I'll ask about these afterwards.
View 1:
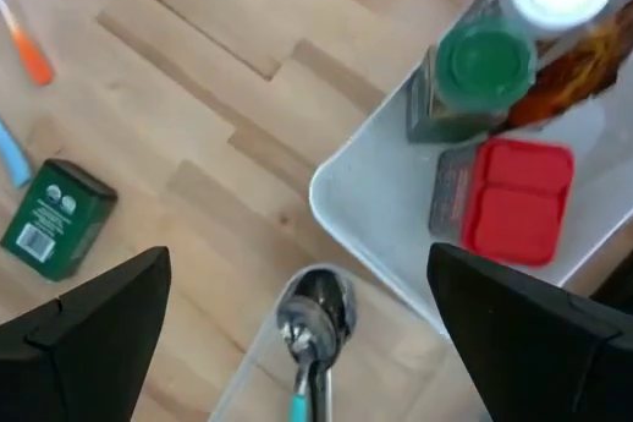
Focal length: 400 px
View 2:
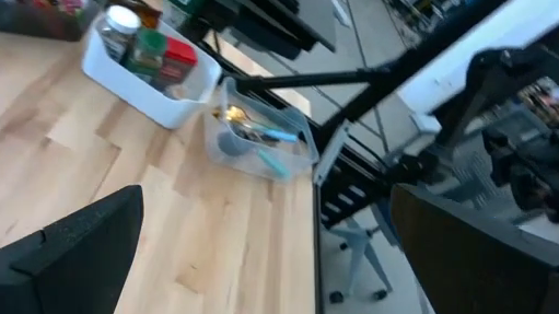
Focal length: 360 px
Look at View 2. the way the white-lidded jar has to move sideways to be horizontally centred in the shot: right.
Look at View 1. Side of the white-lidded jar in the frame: right.
